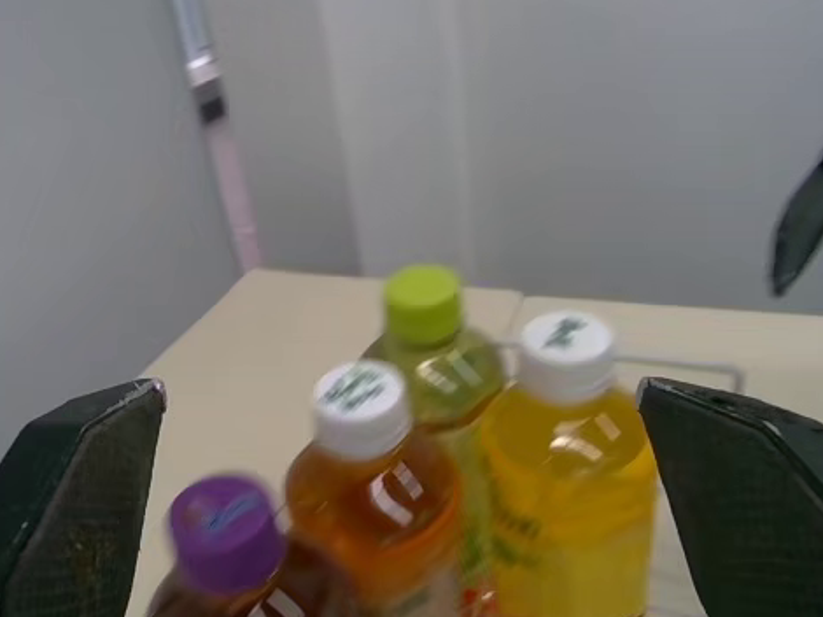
If you subtract the horizontal image position of the yellow cap at 421,293 from that of the purple cap at 230,544, measured from the left edge, is the result positive?
Answer:
no
From the camera's view, can you rule out the purple cap at 230,544 being to the left of the yellow cap at 421,293?
Answer:
no
Cropping slivers off the image's upper edge, which object is lost sooner, the purple cap at 230,544 or the yellow cap at 421,293?
Answer:
the yellow cap
